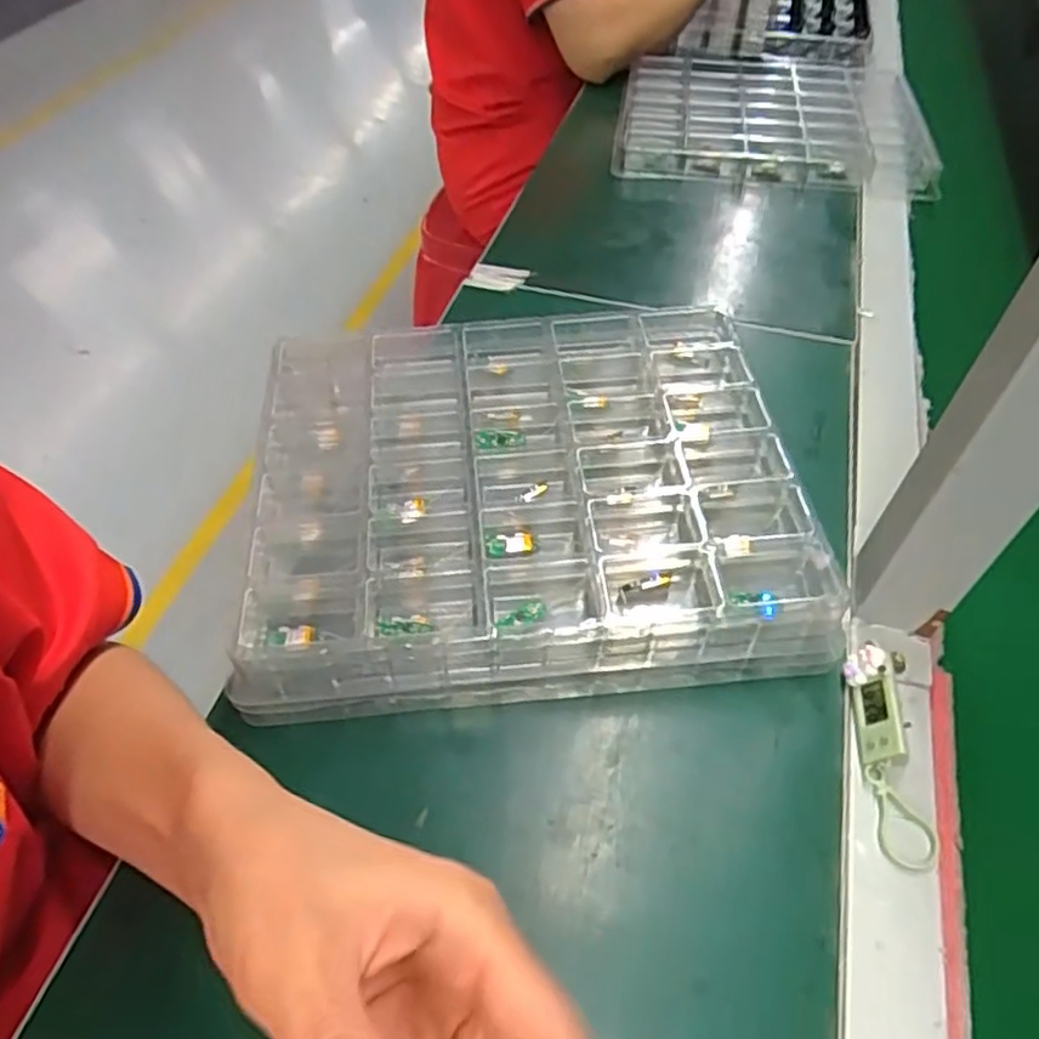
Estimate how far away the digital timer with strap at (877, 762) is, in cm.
36.1
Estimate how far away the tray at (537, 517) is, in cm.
44.6
